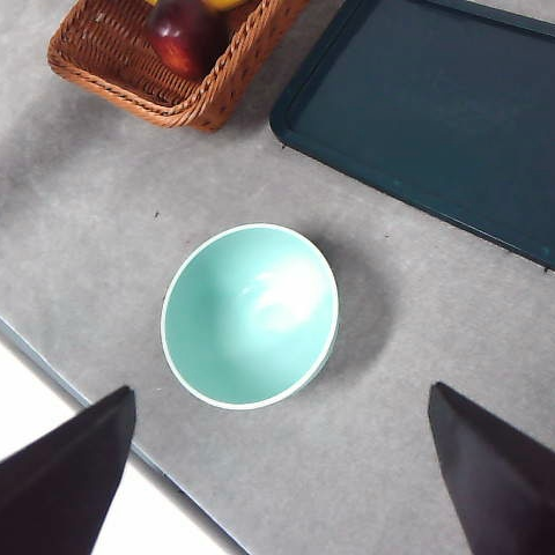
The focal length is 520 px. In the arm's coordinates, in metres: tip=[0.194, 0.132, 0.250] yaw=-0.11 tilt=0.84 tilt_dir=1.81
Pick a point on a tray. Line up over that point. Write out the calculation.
Tray: at (493, 118)
Where the gripper would land: (414, 463)
Error right in the picture ~ 0.076 m
Error up in the picture ~ 0.229 m
Picture right, in the arm's axes = (cos(yaw), sin(yaw)) = (cos(-0.11), sin(-0.11)) = (0.994, -0.110)
Picture up, in the arm's axes = (-sin(yaw), cos(yaw)) = (0.110, 0.994)
Move = error right * picture right + error up * picture up = 0.076 * (0.994, -0.110) + 0.229 * (0.110, 0.994) = (0.101, 0.219) m
New position = tip + move = (0.194, 0.132) + (0.101, 0.219) = (0.295, 0.351) m
Length of the move = sqrt(0.101**2 + 0.219**2) = 0.241 m
Lined up to begin with (within 0.02 m)? 0.241 >= 0.02, so no
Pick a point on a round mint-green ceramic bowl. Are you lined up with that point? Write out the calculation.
Round mint-green ceramic bowl: at (248, 328)
Where the gripper would land: (414, 463)
Error right in the picture ~ -0.110 m
Error up in the picture ~ 0.093 m
Picture right, in the arm's axes = (cos(yaw), sin(yaw)) = (cos(-0.11), sin(-0.11)) = (0.994, -0.110)
Picture up, in the arm's axes = (-sin(yaw), cos(yaw)) = (0.110, 0.994)
Move = error right * picture right + error up * picture up = -0.110 * (0.994, -0.110) + 0.093 * (0.110, 0.994) = (-0.099, 0.105) m
New position = tip + move = (0.194, 0.132) + (-0.099, 0.105) = (0.095, 0.237) m
Length of the move = sqrt((-0.099)**2 + 0.105**2) = 0.144 m
Lined up (within 0.02 m)? 0.144 >= 0.02, so no
